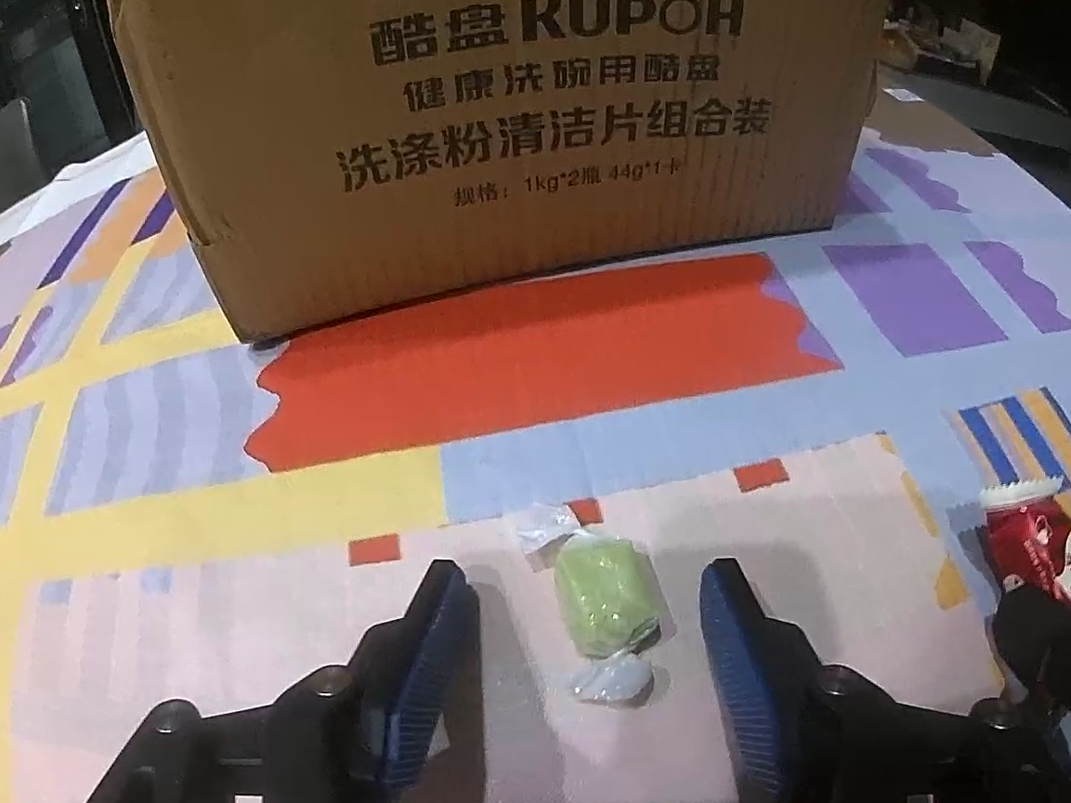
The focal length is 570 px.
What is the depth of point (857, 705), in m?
0.07
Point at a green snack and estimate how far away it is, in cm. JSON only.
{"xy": [607, 602], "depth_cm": 11.5}
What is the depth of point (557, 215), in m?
0.17
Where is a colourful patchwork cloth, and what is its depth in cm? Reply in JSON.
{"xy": [106, 506], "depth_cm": 13.8}
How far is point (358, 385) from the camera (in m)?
0.17
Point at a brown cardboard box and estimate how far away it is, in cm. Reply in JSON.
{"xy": [421, 58], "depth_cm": 12.0}
